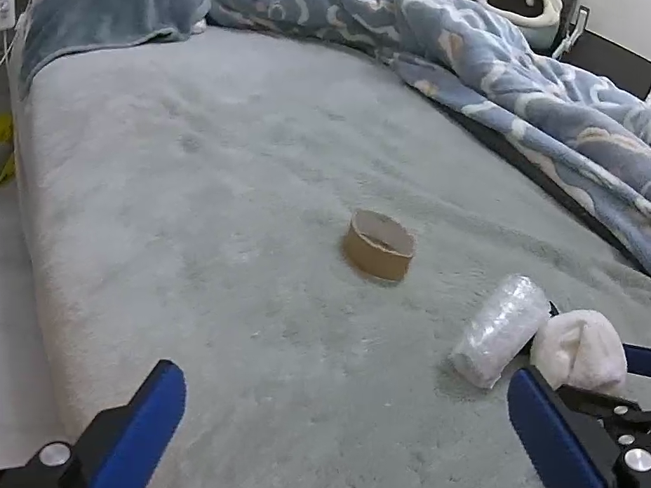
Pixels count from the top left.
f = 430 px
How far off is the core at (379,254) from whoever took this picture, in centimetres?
Approximately 28.8 centimetres
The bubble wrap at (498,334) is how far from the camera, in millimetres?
Approximately 227 millimetres
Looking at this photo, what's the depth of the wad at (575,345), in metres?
Approximately 0.212 metres
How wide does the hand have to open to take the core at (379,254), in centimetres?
Approximately 5.0 centimetres
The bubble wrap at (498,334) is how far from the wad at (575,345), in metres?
Approximately 0.046 metres
